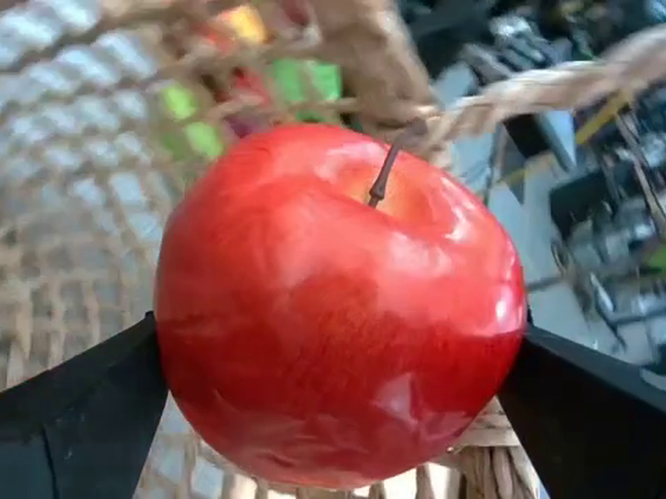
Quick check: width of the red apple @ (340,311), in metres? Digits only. 0.071
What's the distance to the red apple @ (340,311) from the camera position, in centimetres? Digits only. 7.6
